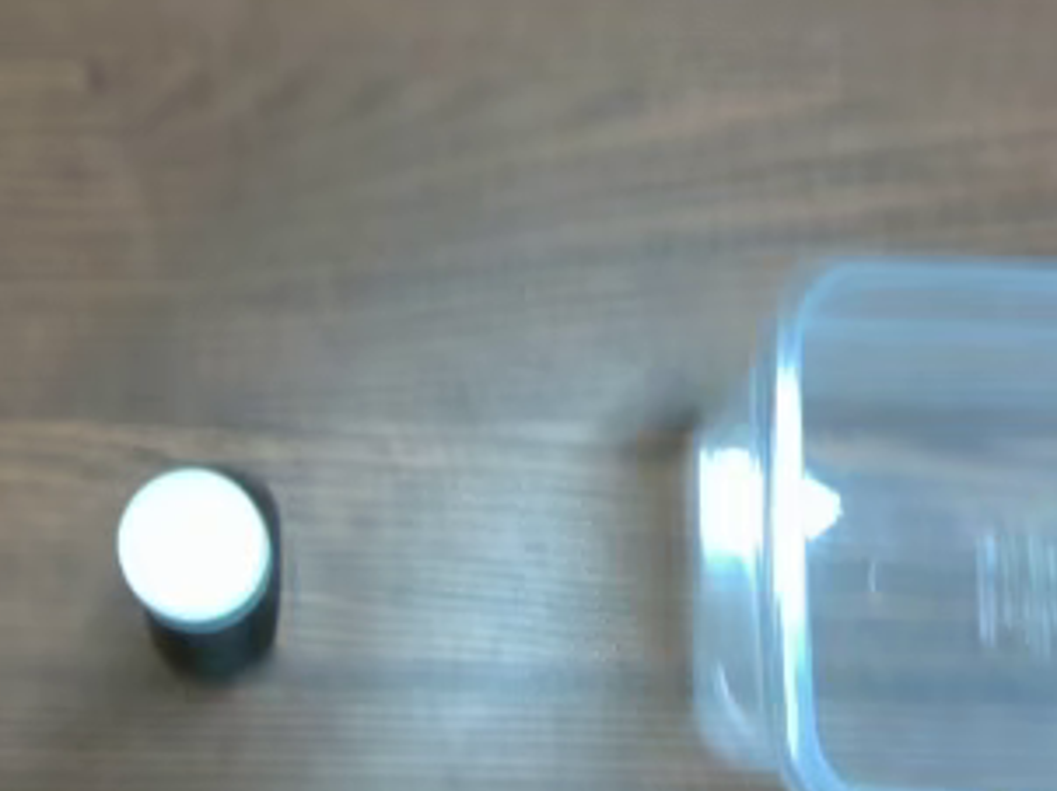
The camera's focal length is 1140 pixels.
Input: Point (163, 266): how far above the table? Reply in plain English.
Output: It's 0 millimeters up.
